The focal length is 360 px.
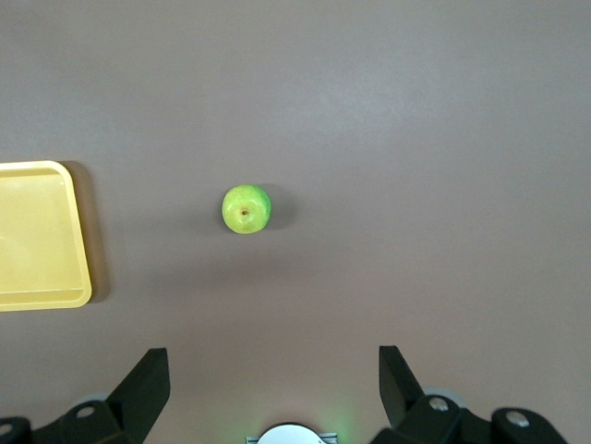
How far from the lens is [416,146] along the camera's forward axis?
0.607 m

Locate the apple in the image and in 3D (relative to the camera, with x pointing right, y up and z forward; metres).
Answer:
[246, 209], at (-0.082, 0.022, 0.570)

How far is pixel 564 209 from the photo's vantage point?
623mm

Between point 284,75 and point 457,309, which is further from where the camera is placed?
point 457,309

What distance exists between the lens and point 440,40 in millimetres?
571

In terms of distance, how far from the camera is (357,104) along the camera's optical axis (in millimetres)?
595

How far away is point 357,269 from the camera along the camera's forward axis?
654 mm

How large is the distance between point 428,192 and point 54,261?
0.696 metres

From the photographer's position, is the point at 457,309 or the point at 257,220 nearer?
the point at 257,220

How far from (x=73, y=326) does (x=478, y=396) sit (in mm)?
810

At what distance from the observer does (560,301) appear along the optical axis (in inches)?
25.91

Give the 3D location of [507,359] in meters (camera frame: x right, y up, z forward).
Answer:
(0.406, -0.263, 0.685)

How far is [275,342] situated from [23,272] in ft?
1.620

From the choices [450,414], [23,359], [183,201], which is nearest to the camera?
[450,414]

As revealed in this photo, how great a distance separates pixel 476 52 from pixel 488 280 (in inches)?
15.57

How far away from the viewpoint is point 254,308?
0.675 m

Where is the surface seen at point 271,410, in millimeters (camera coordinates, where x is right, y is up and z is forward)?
(-54, -378, 720)

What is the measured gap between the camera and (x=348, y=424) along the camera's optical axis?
722mm
